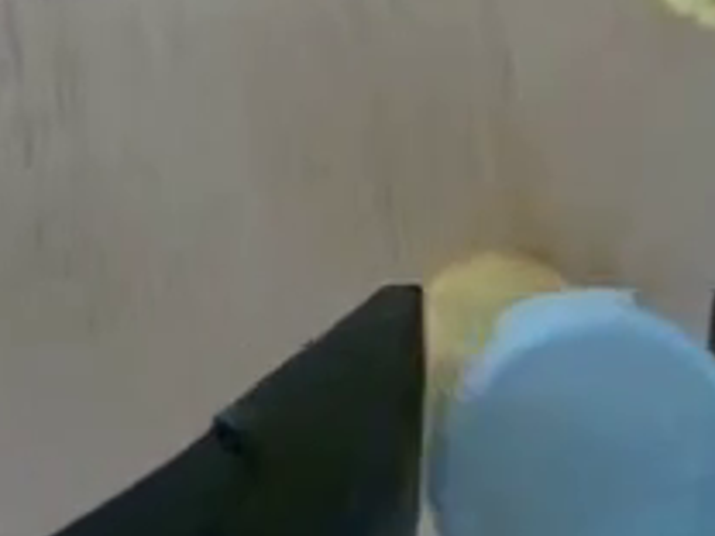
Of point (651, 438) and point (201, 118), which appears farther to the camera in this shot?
point (201, 118)

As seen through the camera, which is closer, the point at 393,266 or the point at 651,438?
the point at 651,438

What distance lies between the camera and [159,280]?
0.149m

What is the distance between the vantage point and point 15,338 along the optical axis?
0.149 metres

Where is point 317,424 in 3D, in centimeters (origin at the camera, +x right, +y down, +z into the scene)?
(-0.2, 1.0, 7.7)

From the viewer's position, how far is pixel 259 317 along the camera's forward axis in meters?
0.150

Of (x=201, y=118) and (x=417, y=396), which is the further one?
(x=201, y=118)

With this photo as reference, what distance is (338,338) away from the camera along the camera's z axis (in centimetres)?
9.4

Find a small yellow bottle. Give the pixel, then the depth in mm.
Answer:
[582, 469], 84 mm

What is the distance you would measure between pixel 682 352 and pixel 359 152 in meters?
0.072

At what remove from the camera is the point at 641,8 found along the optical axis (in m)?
0.146

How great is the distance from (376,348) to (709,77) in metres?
0.080

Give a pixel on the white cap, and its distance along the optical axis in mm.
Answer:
[445, 503], 86 mm

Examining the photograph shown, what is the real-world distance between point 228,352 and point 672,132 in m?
0.066

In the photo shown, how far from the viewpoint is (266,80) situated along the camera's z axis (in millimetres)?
145

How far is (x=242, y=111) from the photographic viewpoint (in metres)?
0.146

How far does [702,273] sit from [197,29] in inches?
2.97

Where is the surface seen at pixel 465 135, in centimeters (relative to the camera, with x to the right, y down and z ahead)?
(1.5, -1.8, 14.7)

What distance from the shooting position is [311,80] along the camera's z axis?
14.5 cm
